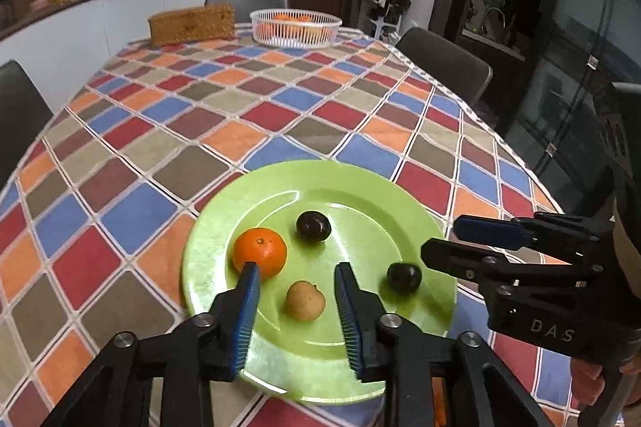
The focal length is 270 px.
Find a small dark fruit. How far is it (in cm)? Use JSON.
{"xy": [313, 226], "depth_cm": 21.8}
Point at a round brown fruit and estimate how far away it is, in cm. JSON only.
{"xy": [303, 298], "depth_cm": 17.2}
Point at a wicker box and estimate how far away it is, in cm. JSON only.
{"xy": [200, 23], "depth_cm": 62.8}
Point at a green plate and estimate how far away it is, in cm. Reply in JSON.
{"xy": [380, 226], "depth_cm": 24.7}
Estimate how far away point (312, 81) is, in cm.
48.1
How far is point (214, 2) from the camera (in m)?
0.88
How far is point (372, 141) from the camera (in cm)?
35.5
